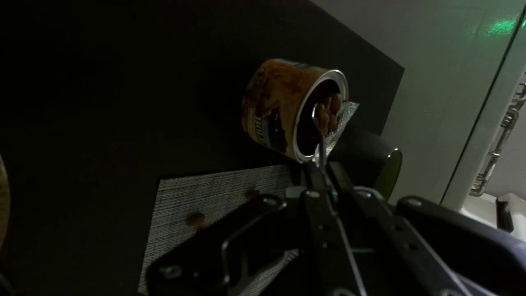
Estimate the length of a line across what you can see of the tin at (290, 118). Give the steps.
Actual size ≈ 7.3 cm
Endpoints: (275, 151), (315, 66)
Apparent size = sqrt((315 - 275)^2 + (151 - 66)^2) = 94 px
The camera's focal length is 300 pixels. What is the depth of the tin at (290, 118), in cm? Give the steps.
Distance = focal length * actual size / apparent size = 300 * 7.3 / 94 = 23.3 cm
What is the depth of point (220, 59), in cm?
23.1
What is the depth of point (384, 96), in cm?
53.9
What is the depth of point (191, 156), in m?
0.241
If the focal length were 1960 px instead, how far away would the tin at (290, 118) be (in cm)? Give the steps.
Distance = focal length * actual size / apparent size = 1960 * 7.3 / 94 = 152.2 cm
